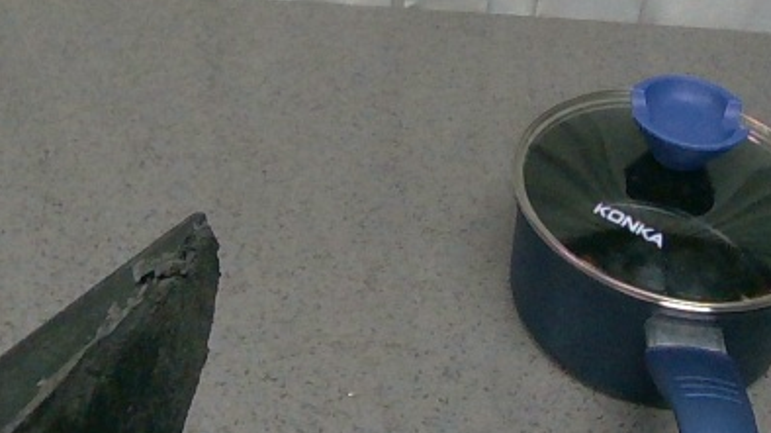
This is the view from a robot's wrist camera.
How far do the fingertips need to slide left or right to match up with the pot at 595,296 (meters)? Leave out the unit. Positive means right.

+0.051

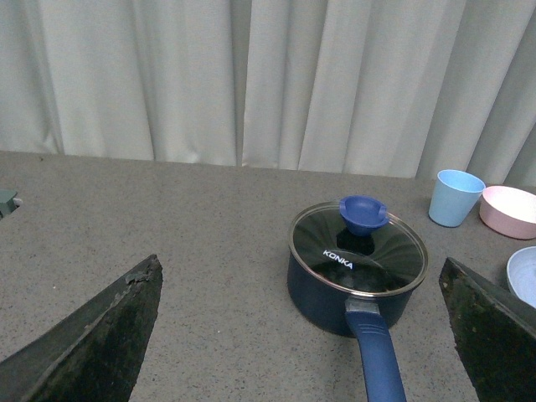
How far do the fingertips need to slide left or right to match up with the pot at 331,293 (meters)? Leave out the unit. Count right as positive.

+0.058

